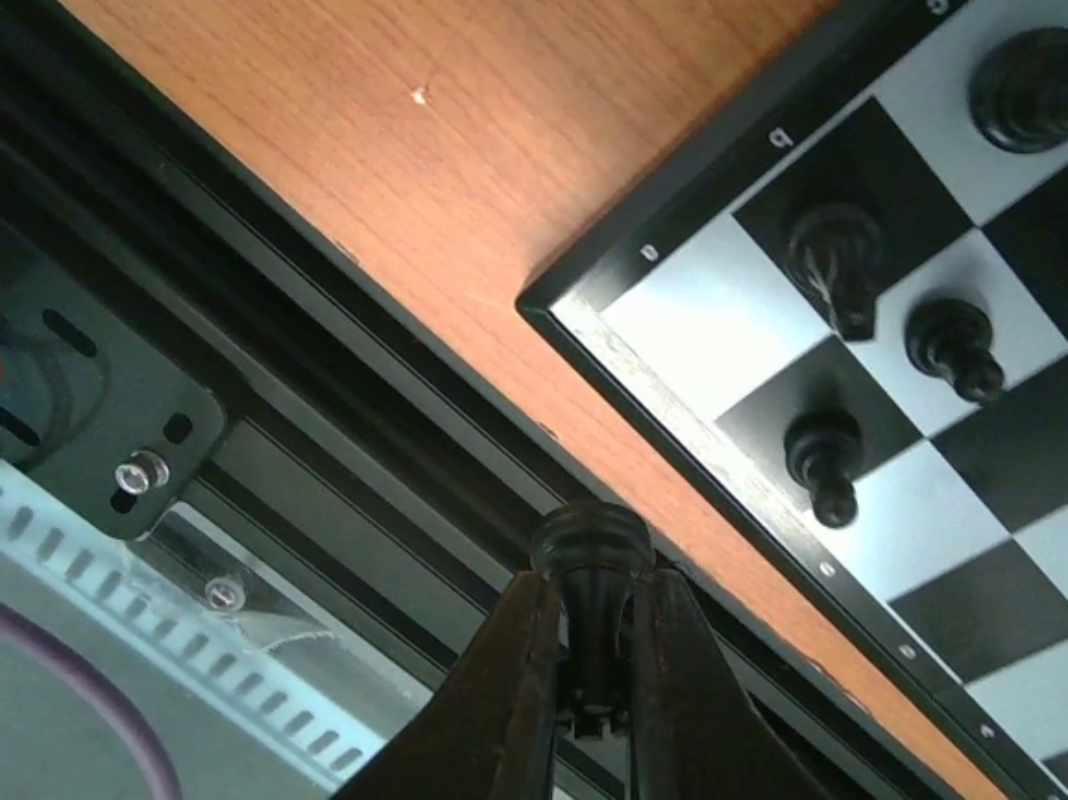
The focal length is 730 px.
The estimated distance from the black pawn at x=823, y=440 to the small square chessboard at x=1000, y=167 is 60 millimetres.
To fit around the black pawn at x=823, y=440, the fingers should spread 14 millimetres.
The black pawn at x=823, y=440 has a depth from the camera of 147 millimetres.
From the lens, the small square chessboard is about 125 millimetres away.
